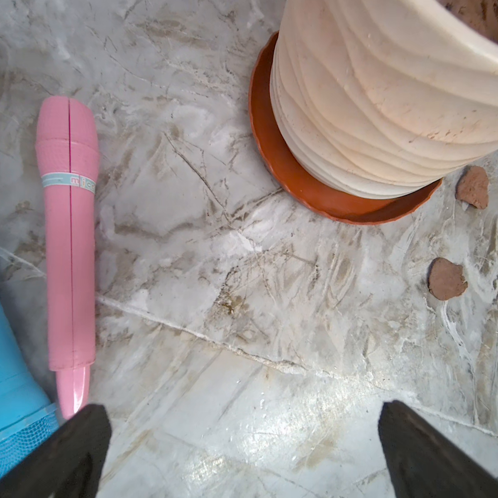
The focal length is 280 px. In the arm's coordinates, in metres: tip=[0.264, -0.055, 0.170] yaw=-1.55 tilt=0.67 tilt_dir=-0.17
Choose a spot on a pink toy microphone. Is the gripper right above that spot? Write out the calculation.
Pink toy microphone: pixel (70, 242)
Going straight down, the gripper lands at: (220, 354)
Offset right in the picture ≈ -0.117 m
Offset up in the picture ≈ 0.084 m
Picture right, in the arm's axes = (cos(yaw), sin(yaw)) = (cos(-1.55), sin(-1.55)) = (0.021, -1.000)
Picture up, in the arm's axes = (-sin(yaw), cos(yaw)) = (1.000, 0.021)
Move = offset right × picture right + offset up × picture up = -0.117 × (0.021, -1.000) + 0.084 × (1.000, 0.021) = (0.082, 0.119) m
New position = tip + move = (0.264, -0.055) + (0.082, 0.119) = (0.346, 0.064) m
Distance to move = √(0.082² + 0.119²) = 0.145 m
Lined up (within 0.02 m)? 0.145 ≥ 0.02, so no
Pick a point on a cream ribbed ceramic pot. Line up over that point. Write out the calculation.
Cream ribbed ceramic pot: pixel (382, 112)
Going straight down, the gripper lands at: (220, 354)
Offset right in the picture ≈ 0.087 m
Offset up in the picture ≈ 0.140 m
Picture right, in the arm's axes = (cos(yaw), sin(yaw)) = (cos(-1.55), sin(-1.55)) = (0.021, -1.000)
Picture up, in the arm's axes = (-sin(yaw), cos(yaw)) = (1.000, 0.021)
Move = offset right × picture right + offset up × picture up = 0.087 × (0.021, -1.000) + 0.140 × (1.000, 0.021) = (0.142, -0.084) m
New position = tip + move = (0.264, -0.055) + (0.142, -0.084) = (0.406, -0.139) m
Distance to move = √(0.142² + (-0.084)²) = 0.165 m
Lined up before moving (within 0.02 m)? 0.165 ≥ 0.02, so no
